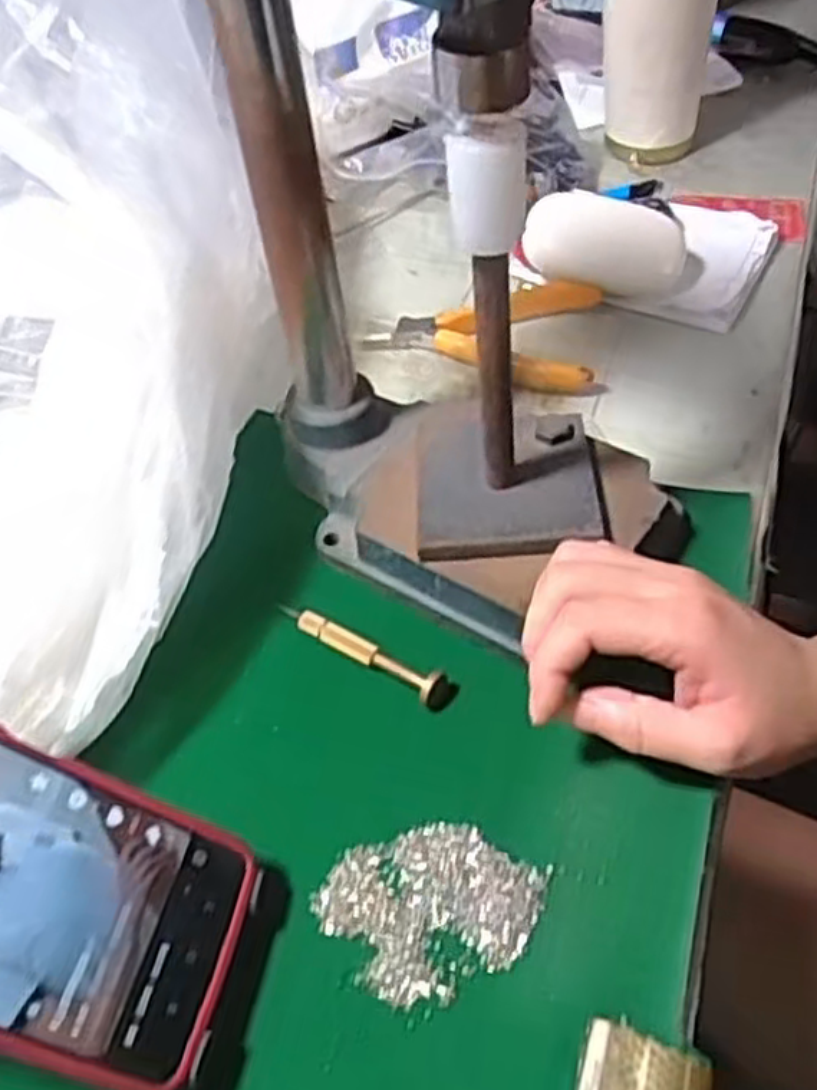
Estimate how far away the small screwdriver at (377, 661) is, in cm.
41.2
